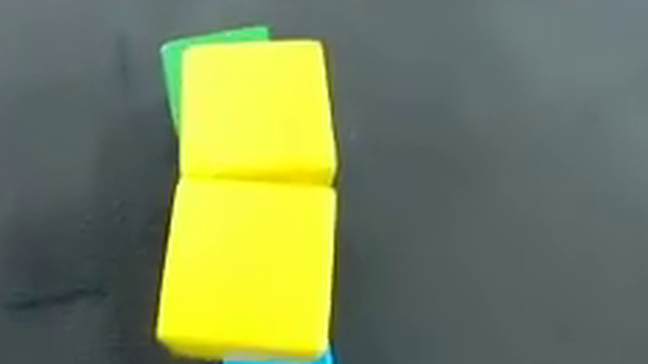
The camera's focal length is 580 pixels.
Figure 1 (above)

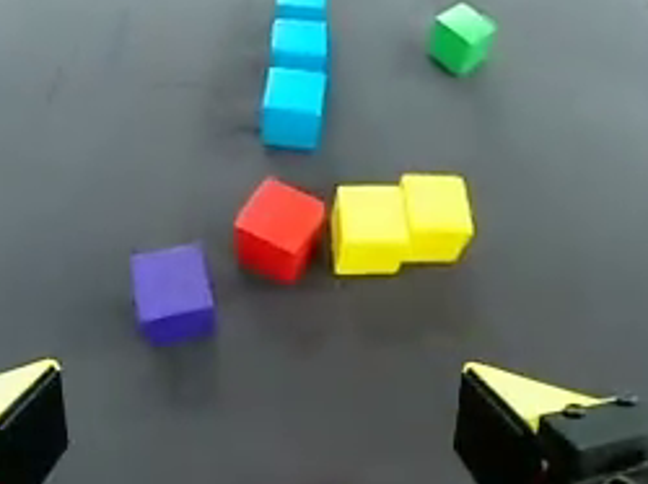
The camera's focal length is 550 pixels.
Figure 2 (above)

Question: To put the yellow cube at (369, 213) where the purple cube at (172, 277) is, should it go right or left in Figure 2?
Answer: left

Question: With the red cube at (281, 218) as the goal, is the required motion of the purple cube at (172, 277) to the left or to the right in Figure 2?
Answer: right

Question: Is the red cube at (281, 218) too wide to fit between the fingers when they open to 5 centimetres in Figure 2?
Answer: no

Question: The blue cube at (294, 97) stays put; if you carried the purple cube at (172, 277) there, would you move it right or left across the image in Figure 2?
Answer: right

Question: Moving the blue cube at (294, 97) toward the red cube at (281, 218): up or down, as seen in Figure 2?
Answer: down

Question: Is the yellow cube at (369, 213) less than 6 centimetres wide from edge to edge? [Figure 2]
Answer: yes

